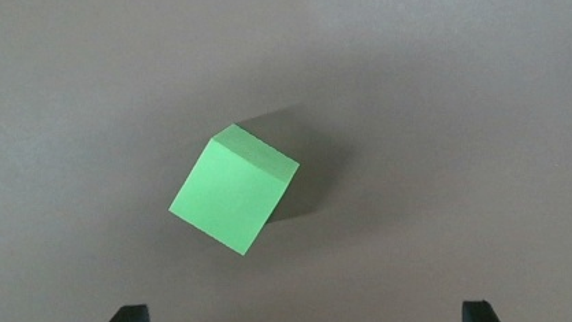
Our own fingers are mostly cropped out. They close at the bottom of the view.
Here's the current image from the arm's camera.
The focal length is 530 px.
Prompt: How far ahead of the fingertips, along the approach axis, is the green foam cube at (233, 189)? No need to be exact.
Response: 20 centimeters

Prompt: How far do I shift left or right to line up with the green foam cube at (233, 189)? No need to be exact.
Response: 6 centimeters left

